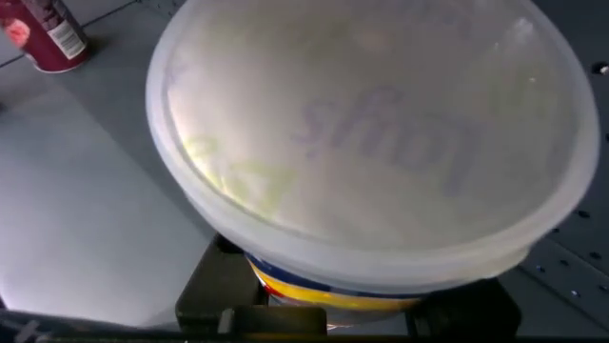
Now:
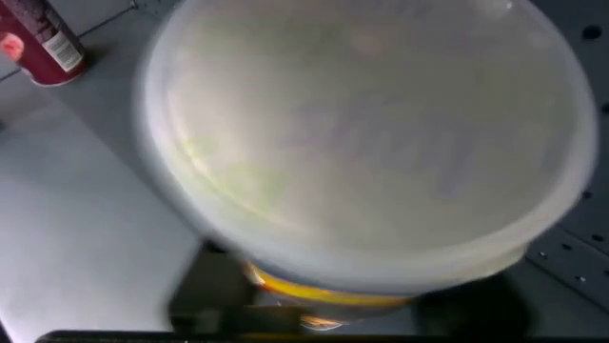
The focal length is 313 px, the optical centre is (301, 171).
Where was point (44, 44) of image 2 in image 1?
[49, 31]
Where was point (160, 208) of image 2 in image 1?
[155, 193]
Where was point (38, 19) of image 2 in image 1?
[45, 7]
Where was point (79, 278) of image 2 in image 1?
[75, 256]
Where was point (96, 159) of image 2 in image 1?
[95, 145]
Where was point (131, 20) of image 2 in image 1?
[134, 13]
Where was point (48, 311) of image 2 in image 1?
[44, 285]
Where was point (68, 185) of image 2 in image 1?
[67, 168]
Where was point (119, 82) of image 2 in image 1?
[120, 72]
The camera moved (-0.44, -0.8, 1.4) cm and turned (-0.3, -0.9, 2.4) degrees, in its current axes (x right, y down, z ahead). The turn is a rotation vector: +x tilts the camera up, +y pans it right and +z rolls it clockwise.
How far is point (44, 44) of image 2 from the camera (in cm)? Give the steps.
In image 1: (49, 31)
Lens distortion: small
Without the rotation = (49, 31) rotated by (0.3, 0.9, -2.4) degrees = (51, 41)
Disparity in x = 51 - 44 = 7 px, too small to triangulate
Depth ≈ 29.3 cm
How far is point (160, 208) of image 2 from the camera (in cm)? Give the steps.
In image 1: (155, 193)
Lens distortion: small
Without the rotation = (155, 193) rotated by (0.3, 0.9, -2.4) degrees = (162, 197)
Disparity in y = 197 - 208 = -11 px
Pixels from centre = 197 - 171 = 26 px
Depth = (focal length · move down - pixels from centre · move ahead) / disparity = (313 · (-0.8) - 26 · 1.4) / (-11) = (-250.4 - 36.4) / (-11) = -286.8 / (-11) = 26.1 cm
